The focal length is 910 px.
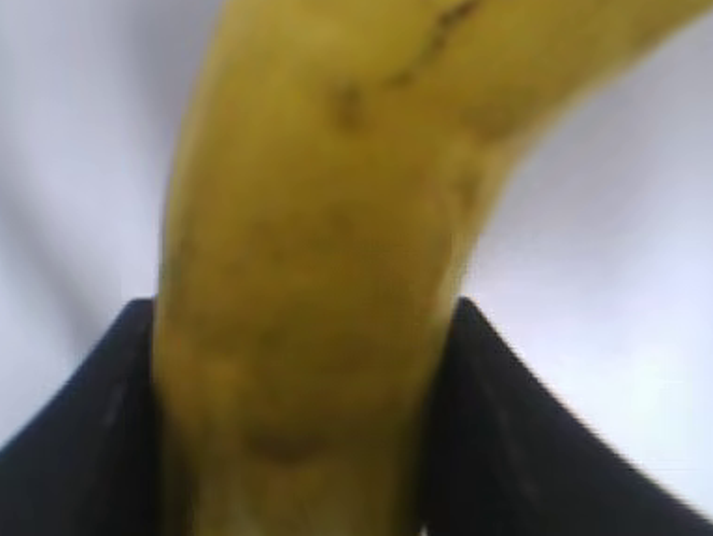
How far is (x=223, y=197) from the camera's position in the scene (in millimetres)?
91

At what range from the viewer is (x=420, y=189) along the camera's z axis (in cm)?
8.9

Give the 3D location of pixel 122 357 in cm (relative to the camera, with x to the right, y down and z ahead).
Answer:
(-2.5, 1.0, 10.0)

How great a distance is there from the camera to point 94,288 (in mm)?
159

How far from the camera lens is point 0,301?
165 millimetres

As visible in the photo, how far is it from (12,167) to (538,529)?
0.113 m

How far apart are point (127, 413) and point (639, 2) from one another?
6.2 centimetres

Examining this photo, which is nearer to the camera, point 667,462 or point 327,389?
point 327,389

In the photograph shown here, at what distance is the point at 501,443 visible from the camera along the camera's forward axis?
0.284 feet

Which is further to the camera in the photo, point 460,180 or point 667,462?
point 667,462

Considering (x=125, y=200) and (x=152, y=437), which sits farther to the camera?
(x=125, y=200)

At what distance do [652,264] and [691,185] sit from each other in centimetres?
1.3

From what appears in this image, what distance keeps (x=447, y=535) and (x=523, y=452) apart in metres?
0.027

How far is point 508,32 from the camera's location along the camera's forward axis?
0.271ft

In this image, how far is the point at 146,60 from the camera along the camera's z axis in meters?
0.138

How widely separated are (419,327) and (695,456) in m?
0.073

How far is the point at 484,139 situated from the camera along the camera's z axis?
0.089 m

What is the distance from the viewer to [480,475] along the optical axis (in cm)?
9.2

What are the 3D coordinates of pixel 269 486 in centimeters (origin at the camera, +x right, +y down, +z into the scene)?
(-1.0, 2.4, 10.3)

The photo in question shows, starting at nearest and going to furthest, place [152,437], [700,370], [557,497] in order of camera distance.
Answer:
[557,497] < [152,437] < [700,370]

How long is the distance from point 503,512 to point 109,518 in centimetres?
3.5

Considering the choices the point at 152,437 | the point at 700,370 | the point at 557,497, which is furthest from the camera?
the point at 700,370

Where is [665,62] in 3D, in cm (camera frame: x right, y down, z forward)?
(4.2, -2.8, 12.5)
